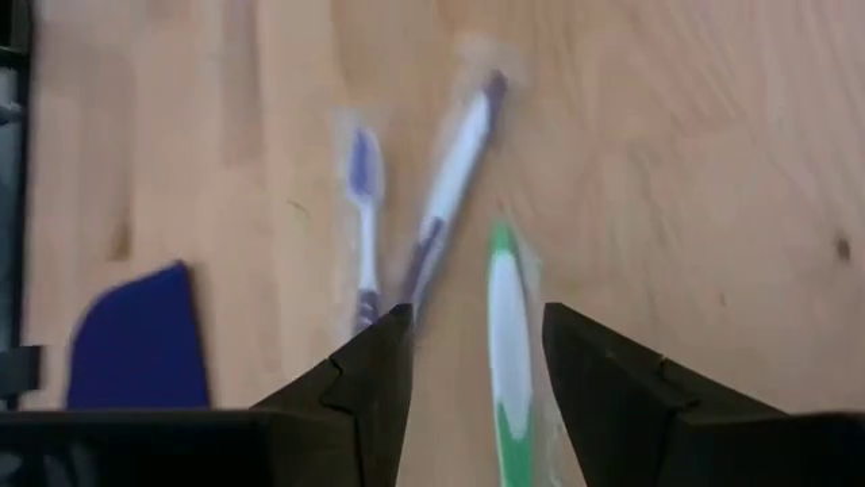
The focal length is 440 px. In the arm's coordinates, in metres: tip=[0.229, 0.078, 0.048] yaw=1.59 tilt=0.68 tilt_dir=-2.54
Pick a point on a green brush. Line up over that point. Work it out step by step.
Green brush: at (508, 345)
Going straight down, the gripper lands at: (518, 322)
Gap right in the picture ≈ -0.004 m
Gap up in the picture ≈ -0.008 m
Picture right, in the arm's axes = (cos(yaw), sin(yaw)) = (cos(1.59), sin(1.59)) = (-0.019, 1.000)
Picture up, in the arm's axes = (-sin(yaw), cos(yaw)) = (-1.000, -0.019)
Move = gap right × picture right + gap up × picture up = -0.004 × (-0.019, 1.000) + (-0.008) × (-1.000, -0.019) = (0.008, -0.004) m
Goal = tip + move = (0.229, 0.078) + (0.008, -0.004) = (0.237, 0.074) m
Distance to move = √(0.008² + (-0.004)²) = 0.009 m
Already lined up (within 0.02 m)? 0.009 < 0.02, so yes
